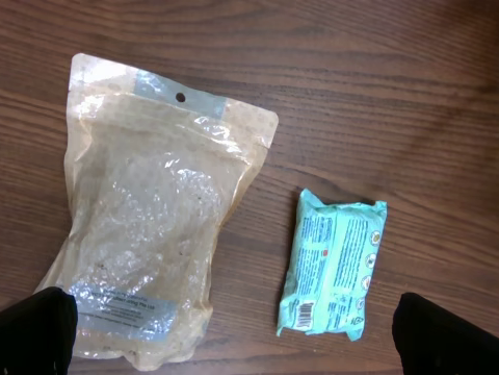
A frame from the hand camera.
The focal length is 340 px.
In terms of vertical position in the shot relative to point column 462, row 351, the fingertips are further up.
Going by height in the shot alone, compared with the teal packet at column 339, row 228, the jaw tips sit lower.
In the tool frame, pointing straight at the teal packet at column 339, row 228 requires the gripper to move down.
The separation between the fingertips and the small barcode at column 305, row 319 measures 21.8 cm.
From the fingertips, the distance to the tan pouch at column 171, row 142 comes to 17.5 cm.
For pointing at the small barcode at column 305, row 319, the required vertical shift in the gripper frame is down.
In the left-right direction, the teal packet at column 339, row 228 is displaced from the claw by 8.9 cm to the right.
